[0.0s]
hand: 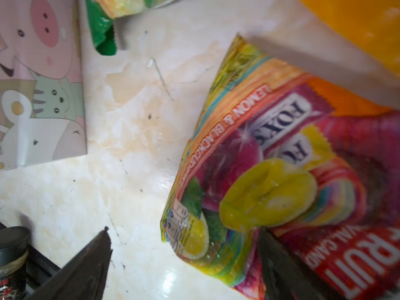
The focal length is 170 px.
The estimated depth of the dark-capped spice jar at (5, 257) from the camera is 7.5in.
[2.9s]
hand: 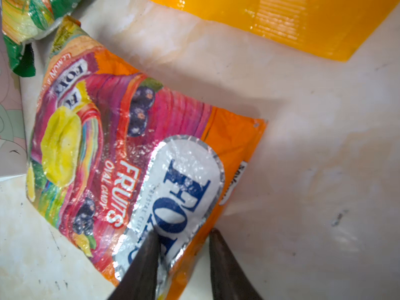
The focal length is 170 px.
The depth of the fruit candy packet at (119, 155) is 3.2in.
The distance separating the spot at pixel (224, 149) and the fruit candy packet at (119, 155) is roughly 2.0in.
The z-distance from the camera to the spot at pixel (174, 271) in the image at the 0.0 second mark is 5.7in.
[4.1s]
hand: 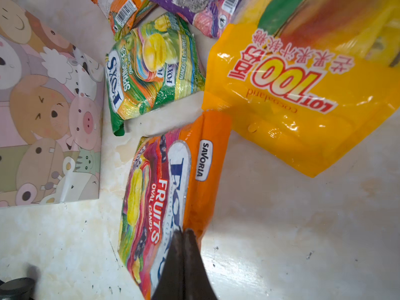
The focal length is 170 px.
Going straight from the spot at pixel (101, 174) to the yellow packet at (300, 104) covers 10.1in.
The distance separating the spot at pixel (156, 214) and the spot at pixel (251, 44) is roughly 5.6in.
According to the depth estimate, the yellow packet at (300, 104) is 5.3in from the camera.
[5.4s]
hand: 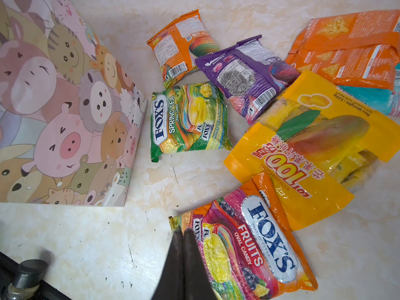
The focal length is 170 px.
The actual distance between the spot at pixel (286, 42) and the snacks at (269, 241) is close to 13.2in.
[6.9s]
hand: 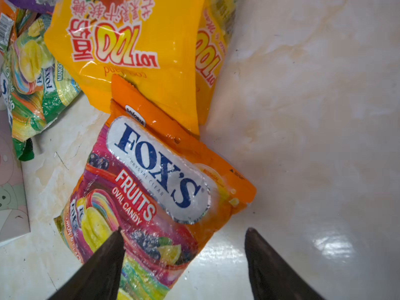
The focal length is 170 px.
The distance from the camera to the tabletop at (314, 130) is 4.8in.
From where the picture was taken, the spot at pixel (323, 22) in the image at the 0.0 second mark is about 3.6in away.
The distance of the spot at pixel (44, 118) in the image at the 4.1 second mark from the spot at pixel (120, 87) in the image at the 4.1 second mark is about 3.5in.
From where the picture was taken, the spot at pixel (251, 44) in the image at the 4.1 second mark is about 5.3in away.
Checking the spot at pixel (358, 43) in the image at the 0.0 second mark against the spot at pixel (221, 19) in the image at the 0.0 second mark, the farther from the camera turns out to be the spot at pixel (221, 19) in the image at the 0.0 second mark.
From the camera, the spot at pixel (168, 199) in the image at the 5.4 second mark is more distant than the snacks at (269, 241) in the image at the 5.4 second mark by 2.4in.
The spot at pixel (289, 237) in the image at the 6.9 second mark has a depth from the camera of 4.9in.
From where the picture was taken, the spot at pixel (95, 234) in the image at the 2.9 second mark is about 3.6in away.
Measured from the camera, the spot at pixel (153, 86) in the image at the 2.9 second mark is 3.2in away.
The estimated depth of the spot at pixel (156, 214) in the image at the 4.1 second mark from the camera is 4.7in.
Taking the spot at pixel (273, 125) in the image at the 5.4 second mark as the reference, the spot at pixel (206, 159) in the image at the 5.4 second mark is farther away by 2.7in.
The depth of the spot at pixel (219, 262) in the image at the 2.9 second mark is 2.9in.
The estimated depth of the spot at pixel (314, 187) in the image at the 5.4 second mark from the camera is 8.3in.
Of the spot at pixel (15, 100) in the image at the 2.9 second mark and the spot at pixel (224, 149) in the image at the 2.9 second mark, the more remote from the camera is the spot at pixel (15, 100) in the image at the 2.9 second mark.
